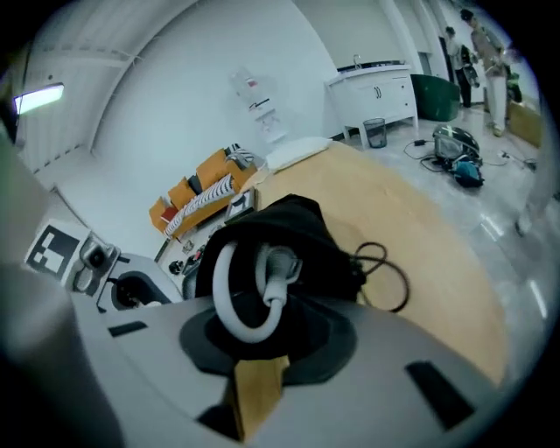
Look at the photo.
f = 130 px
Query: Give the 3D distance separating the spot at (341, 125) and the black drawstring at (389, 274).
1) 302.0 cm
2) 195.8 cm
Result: 2)
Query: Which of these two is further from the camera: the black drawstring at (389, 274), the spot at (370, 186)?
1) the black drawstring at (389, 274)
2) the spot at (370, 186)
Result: 2)
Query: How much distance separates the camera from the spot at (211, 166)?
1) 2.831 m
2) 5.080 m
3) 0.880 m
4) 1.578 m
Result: 4)
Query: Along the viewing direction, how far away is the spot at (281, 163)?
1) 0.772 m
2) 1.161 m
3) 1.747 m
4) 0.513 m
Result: 4)
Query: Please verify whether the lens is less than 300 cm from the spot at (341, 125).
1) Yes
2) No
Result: 1)
